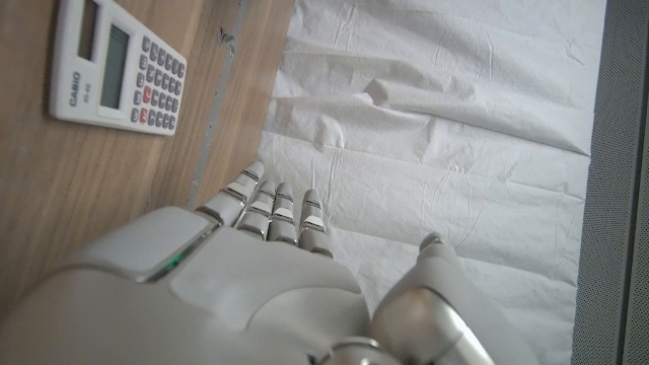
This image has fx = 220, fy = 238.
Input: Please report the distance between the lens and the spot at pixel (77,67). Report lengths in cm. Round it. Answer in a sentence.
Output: The scene depth at the spot at pixel (77,67) is 10 cm.
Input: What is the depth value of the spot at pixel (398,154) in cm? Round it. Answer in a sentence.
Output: From the viewpoint of this photo, the spot at pixel (398,154) is 56 cm away.
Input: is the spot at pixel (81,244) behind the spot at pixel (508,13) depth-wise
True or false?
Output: false
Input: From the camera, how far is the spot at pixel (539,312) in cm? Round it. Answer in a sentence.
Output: The range from the camera to the spot at pixel (539,312) is 56 cm.
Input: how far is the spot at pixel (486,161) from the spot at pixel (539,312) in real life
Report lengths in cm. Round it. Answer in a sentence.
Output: The segment joining the spot at pixel (539,312) and the spot at pixel (486,161) has a length of 37 cm.
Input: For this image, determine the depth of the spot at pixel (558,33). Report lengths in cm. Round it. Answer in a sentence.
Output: Looking through the camera, the spot at pixel (558,33) is about 60 cm away.
